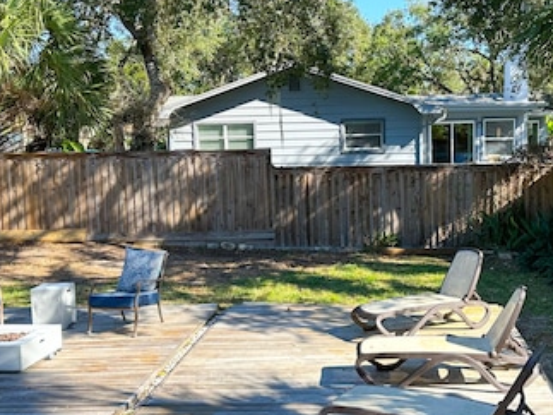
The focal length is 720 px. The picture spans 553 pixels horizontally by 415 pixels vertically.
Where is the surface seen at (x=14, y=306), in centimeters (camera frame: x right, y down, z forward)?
(-366, 138, 1061)

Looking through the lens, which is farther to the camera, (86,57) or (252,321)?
(86,57)

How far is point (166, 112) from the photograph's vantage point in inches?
834

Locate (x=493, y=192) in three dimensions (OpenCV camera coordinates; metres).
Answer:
(4.41, -0.29, 14.33)

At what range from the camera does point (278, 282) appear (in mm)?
11962

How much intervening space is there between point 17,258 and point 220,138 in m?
8.49

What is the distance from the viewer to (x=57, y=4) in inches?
582

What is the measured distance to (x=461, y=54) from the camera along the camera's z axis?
41272 millimetres

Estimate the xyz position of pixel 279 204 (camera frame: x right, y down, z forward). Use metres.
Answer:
(0.09, -0.05, 15.03)

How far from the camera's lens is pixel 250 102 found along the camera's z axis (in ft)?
70.0

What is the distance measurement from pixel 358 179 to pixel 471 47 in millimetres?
27071

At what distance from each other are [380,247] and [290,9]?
6059 millimetres

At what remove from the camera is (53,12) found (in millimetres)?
14377

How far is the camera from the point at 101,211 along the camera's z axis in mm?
15447

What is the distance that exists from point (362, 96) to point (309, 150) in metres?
2.22

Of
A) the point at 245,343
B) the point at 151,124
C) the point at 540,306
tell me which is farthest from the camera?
the point at 151,124

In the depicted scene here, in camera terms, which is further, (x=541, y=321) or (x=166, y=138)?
(x=166, y=138)

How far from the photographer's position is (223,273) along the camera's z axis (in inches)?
507

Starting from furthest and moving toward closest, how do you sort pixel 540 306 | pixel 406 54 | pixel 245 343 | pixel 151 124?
pixel 406 54 → pixel 151 124 → pixel 540 306 → pixel 245 343

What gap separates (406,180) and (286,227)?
2650mm

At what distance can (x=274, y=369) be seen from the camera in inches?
271

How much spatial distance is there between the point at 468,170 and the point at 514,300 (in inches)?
354

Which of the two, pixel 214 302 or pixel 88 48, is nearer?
pixel 214 302
